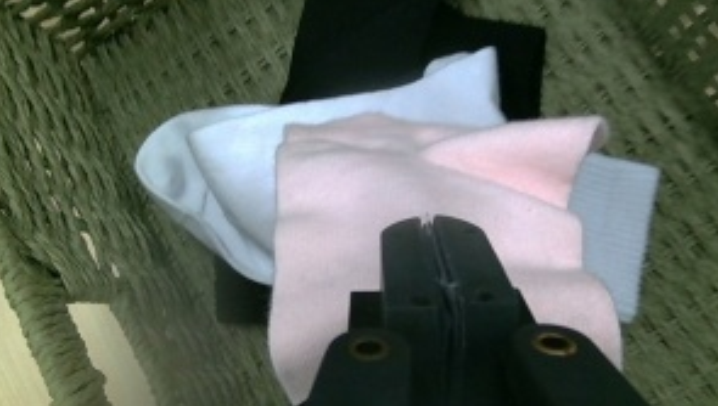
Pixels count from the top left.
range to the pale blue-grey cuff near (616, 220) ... 223 millimetres
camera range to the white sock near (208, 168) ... 224 millimetres
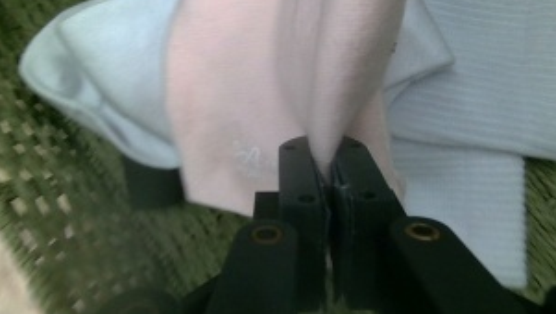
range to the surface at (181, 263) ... 193 millimetres
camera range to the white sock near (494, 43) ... 146 millimetres
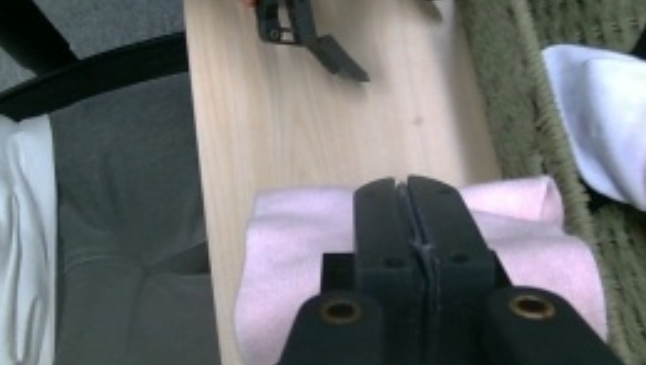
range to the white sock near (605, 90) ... 281 millimetres
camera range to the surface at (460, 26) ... 359 millimetres
